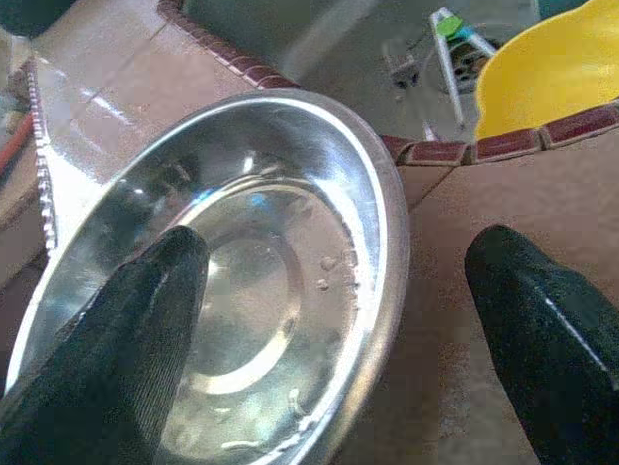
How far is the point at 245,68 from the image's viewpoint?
237 mm

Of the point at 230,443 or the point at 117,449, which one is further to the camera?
the point at 230,443

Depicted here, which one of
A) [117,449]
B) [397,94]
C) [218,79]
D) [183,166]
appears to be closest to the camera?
[117,449]

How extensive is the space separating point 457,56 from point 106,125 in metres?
0.314

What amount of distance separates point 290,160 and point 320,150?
18mm

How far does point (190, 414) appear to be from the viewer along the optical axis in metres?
0.132

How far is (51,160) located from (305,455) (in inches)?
13.73

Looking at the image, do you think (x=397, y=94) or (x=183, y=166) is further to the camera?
(x=397, y=94)

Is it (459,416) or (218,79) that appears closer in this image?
(459,416)

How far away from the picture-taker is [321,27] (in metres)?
0.455

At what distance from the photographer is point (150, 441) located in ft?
0.225

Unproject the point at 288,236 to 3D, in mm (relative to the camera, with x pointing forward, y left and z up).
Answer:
(148, 8, -2)

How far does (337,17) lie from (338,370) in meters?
0.447

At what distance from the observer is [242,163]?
0.514 ft

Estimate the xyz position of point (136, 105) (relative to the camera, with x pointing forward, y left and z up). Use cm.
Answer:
(29.1, 12.6, 9.3)

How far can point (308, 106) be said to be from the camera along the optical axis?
12.5cm

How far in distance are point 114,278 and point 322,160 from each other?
0.079 meters

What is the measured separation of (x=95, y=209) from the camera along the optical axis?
16.2cm

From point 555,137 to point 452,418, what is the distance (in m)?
0.086

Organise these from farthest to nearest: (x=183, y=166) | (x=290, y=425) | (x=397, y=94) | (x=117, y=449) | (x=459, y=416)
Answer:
1. (x=397, y=94)
2. (x=183, y=166)
3. (x=290, y=425)
4. (x=459, y=416)
5. (x=117, y=449)

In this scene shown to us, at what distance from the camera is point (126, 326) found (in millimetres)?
63

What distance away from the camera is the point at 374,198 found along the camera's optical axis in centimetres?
10.2

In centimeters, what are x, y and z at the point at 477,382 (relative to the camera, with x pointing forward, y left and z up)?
(9.4, -4.0, -3.5)
